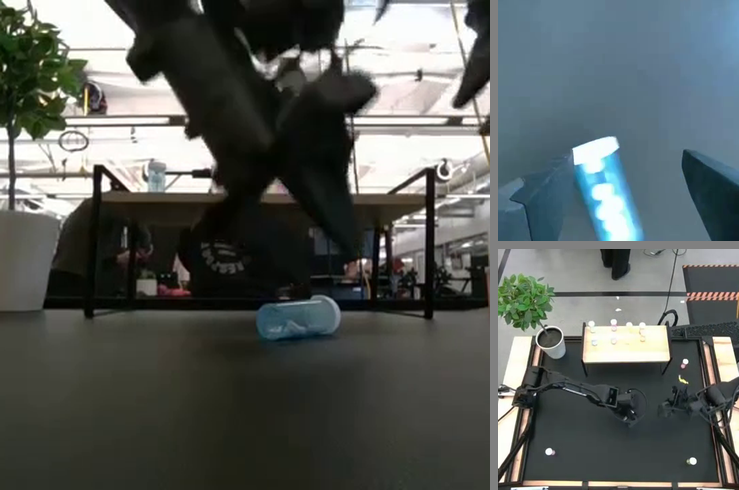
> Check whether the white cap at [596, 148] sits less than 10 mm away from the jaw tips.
no
